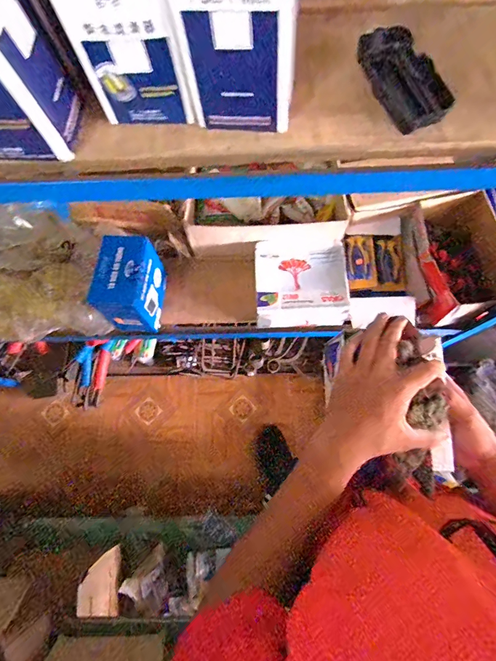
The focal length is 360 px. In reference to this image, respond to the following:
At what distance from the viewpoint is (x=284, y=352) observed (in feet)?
4.56

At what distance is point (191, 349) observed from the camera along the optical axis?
1355 millimetres

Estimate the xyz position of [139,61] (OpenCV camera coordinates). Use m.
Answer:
(-0.090, -0.223, 0.298)

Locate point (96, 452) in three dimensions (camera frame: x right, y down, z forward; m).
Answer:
(-0.598, 0.481, 1.424)

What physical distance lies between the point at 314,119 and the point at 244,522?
1.24 m

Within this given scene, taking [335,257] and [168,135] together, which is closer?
[168,135]

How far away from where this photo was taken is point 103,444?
144.3cm

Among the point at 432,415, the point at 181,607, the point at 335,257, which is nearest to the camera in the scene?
the point at 432,415

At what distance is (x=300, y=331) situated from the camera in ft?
2.78

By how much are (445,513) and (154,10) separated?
54.1 centimetres

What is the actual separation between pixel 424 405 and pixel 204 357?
1.03 metres

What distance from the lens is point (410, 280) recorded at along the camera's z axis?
0.85 meters

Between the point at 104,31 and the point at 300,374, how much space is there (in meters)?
1.23

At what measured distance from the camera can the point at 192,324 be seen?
0.89 meters

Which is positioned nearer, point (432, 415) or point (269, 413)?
point (432, 415)

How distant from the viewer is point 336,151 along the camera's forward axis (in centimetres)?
34.2

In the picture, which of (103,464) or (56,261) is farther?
(103,464)

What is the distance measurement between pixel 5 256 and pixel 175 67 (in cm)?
72.5

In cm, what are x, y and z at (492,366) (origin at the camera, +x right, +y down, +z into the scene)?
(87.3, 12.9, 128.4)

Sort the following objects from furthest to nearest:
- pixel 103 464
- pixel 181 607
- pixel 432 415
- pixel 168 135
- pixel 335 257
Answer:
pixel 103 464, pixel 181 607, pixel 335 257, pixel 432 415, pixel 168 135

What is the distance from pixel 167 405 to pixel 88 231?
969 millimetres

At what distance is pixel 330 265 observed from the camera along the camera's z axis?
2.618ft

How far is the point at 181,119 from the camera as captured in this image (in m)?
0.35
